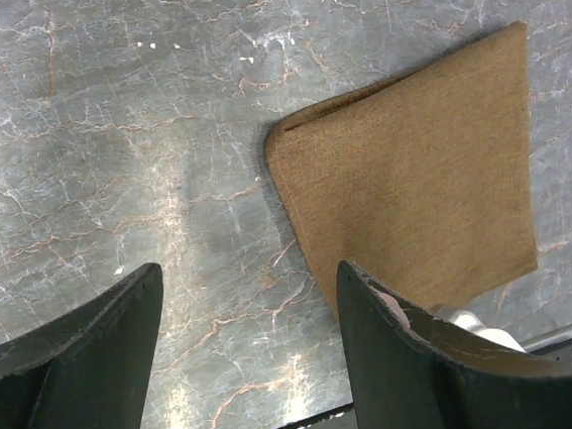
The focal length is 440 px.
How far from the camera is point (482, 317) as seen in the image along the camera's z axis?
0.468 metres

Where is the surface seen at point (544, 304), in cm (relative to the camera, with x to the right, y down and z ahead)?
(30.0, 10.5, 52.8)

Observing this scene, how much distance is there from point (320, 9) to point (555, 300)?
457 millimetres

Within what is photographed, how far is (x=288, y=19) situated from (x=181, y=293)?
188mm

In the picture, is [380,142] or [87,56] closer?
[87,56]

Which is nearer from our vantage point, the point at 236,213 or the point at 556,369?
the point at 556,369

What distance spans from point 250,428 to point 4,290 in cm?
21.6

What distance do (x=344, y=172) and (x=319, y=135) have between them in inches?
1.51

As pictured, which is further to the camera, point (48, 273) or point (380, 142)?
point (380, 142)

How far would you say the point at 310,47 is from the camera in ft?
0.940

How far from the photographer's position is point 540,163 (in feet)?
1.479

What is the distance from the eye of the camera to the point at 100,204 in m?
0.243

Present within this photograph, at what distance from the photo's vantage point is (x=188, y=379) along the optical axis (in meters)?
0.303

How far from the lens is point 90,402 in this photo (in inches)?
3.17

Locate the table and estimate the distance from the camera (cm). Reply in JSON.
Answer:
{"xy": [20, 126], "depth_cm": 21.2}

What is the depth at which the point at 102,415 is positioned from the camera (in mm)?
87

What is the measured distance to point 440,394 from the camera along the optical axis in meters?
0.069

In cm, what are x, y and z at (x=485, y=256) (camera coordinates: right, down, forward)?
(19.3, 4.1, 43.8)
